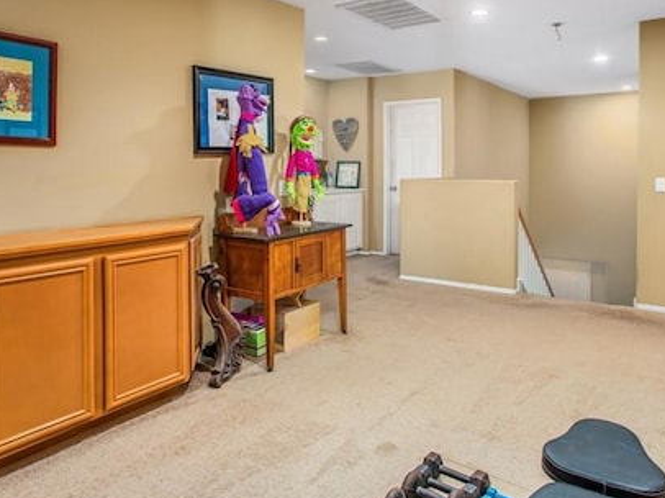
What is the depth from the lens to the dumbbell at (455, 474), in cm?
193.8
